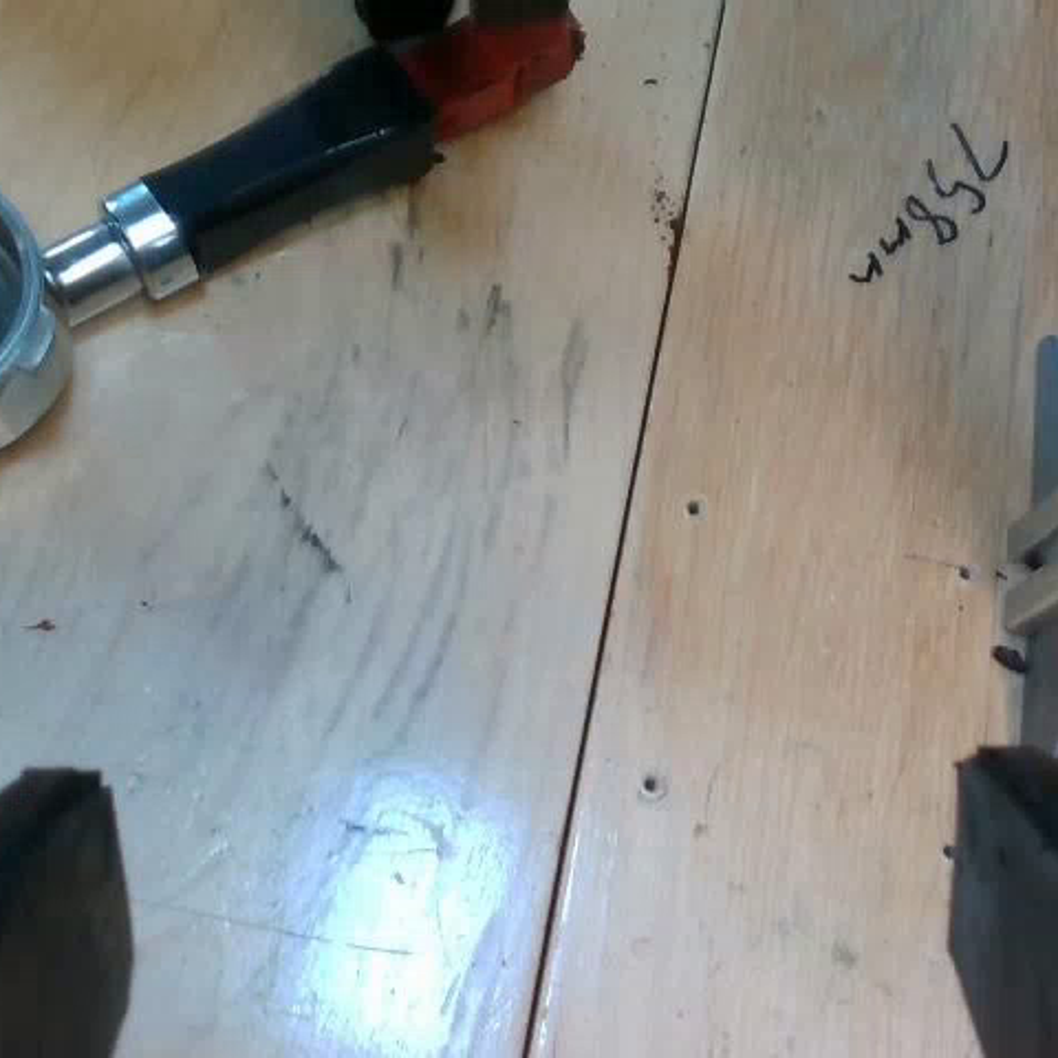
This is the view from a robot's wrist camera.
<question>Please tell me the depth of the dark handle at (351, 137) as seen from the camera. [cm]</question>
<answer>about 32.5 cm</answer>
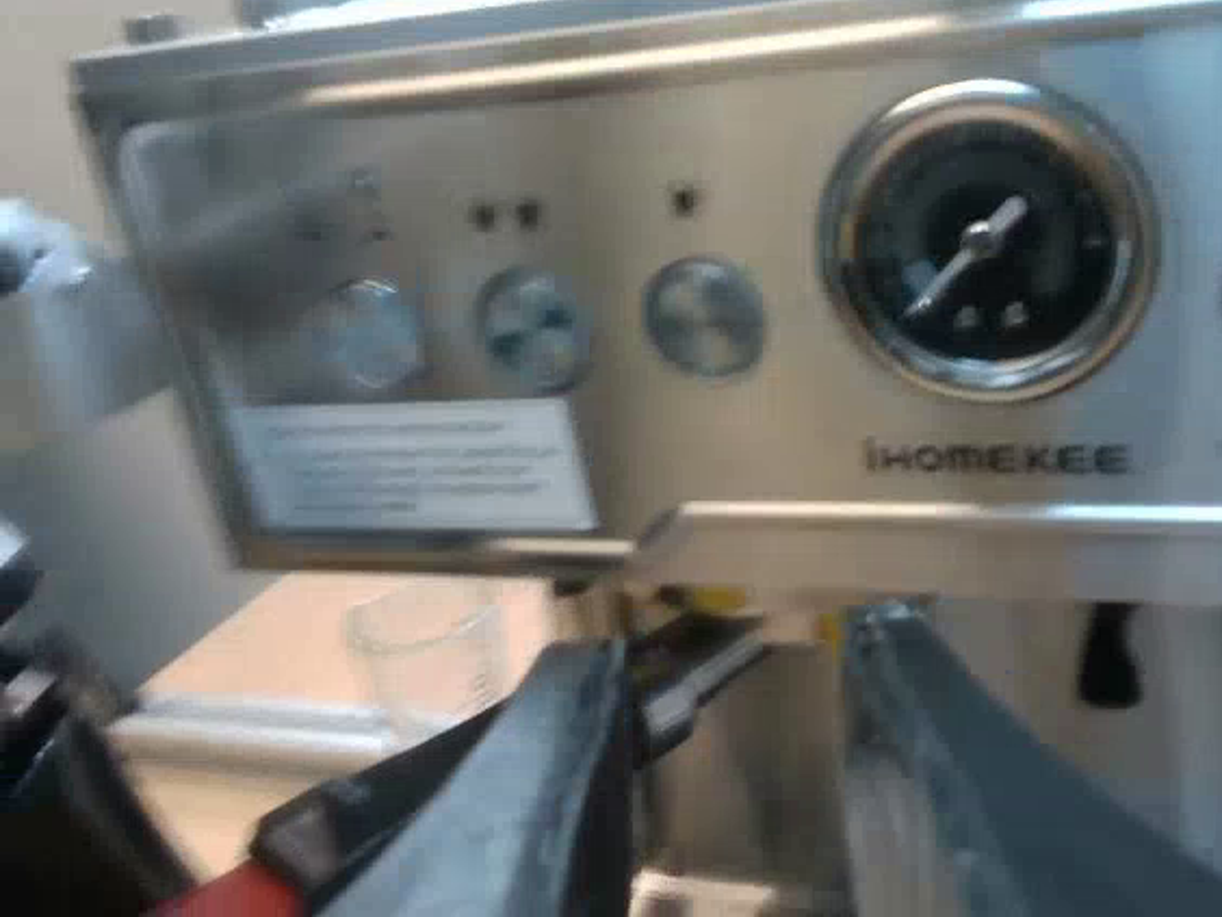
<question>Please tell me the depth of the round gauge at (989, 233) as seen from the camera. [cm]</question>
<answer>about 19.4 cm</answer>
